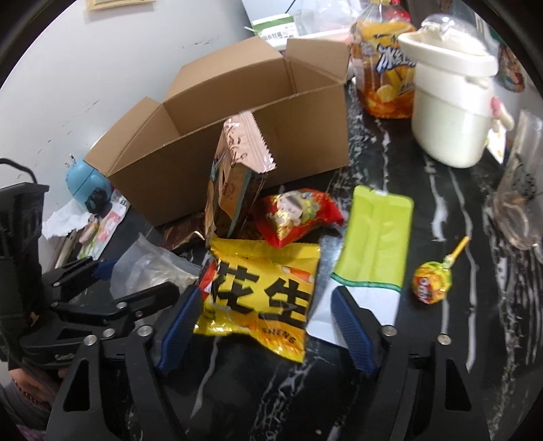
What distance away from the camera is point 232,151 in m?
0.102

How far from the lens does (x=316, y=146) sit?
171mm

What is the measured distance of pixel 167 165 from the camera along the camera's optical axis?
15.9cm

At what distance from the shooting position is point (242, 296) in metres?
0.112

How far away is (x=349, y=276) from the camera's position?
0.411ft

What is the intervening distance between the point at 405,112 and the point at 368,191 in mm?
179

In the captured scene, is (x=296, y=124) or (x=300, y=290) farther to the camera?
(x=296, y=124)

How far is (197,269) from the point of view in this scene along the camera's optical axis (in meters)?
0.160

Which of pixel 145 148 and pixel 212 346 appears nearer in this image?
pixel 212 346

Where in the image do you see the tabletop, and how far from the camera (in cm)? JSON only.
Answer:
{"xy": [424, 210], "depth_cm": 14.2}

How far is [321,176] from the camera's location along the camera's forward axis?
0.642 ft

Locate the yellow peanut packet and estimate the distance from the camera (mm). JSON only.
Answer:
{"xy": [261, 299], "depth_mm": 113}

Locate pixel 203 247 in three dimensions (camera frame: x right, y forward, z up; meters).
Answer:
(-0.058, 0.187, -0.015)

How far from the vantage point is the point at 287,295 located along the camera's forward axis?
11.7cm

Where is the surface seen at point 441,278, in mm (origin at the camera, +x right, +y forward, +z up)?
(104, 90, -28)

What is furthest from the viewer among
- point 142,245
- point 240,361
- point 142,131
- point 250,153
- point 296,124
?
point 142,131

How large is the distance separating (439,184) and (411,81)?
0.488 ft

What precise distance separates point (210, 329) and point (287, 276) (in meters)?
0.060

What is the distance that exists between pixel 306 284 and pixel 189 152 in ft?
0.436
